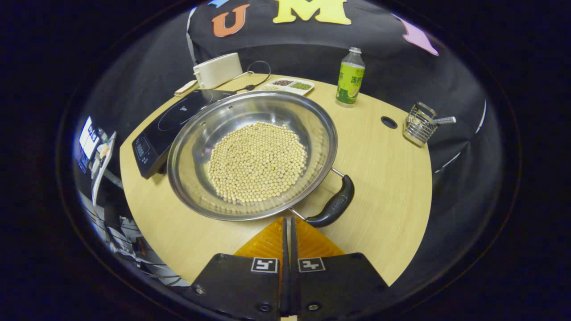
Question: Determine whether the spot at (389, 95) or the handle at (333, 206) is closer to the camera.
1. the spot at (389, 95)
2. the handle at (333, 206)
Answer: 2

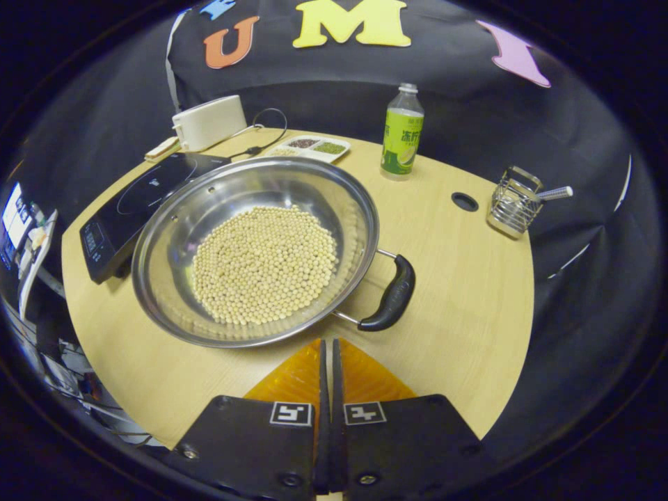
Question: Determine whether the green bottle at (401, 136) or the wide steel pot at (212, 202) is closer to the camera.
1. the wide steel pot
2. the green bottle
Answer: 1

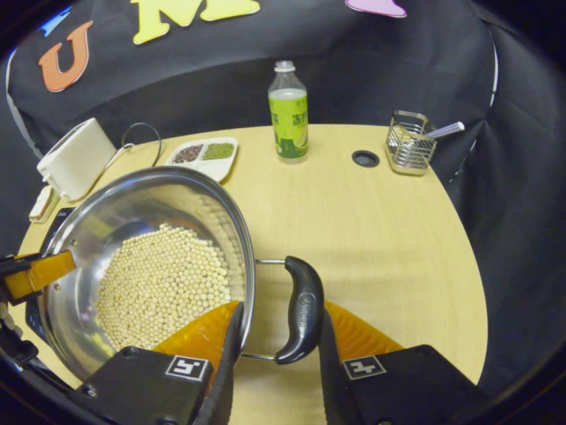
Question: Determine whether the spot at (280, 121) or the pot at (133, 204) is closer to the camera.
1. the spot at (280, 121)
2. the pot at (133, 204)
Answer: 2

